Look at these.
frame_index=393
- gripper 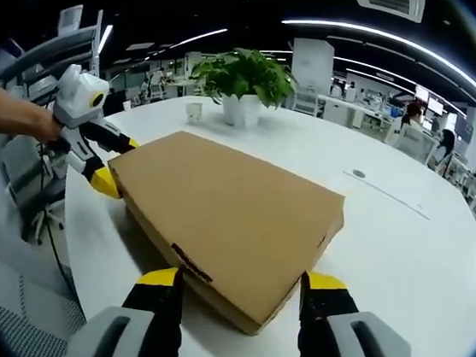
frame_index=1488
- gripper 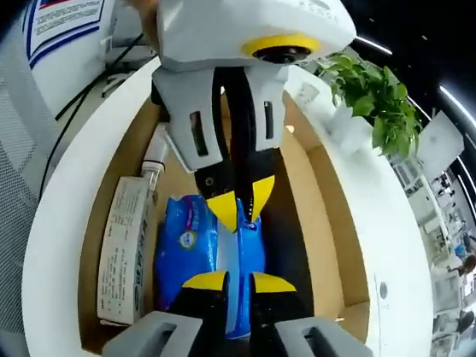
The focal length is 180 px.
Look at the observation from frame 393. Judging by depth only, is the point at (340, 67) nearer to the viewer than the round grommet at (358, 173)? no
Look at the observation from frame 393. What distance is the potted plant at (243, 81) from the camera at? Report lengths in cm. It's about 49.6 cm away.
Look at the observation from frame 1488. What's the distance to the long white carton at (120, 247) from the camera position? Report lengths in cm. Maybe 9.9 cm.
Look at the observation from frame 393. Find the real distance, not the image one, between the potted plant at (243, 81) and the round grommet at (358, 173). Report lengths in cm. ~42.8 cm
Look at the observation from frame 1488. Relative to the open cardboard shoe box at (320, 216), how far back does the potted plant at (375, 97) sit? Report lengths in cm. The gap is 8.1 cm.
